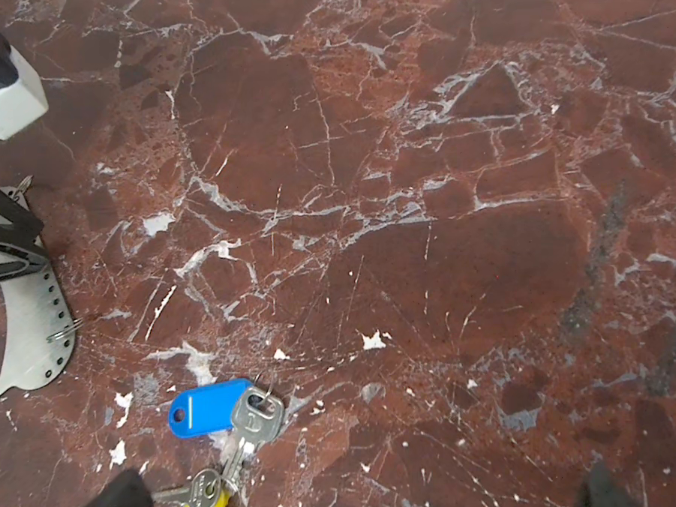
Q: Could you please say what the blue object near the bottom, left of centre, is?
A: A blue plastic key tag
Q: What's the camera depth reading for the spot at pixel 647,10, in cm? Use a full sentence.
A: In camera coordinates, the spot at pixel 647,10 has a depth of 29.9 cm.
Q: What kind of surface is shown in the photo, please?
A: A reddish-brown, marble-like surface with pale veins
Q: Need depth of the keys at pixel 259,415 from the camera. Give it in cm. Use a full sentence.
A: The estimated depth of the keys at pixel 259,415 from the camera is 26.2 cm.
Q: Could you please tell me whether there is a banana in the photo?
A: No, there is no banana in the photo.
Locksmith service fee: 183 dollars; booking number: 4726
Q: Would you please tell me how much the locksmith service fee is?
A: The locksmith service fee is 183 dollars.
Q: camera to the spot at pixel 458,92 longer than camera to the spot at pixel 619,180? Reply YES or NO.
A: YES
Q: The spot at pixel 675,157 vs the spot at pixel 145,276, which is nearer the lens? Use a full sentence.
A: Comparing the spot at pixel 675,157 and the spot at pixel 145,276, the smaller distance from the camera belongs to the spot at pixel 675,157.
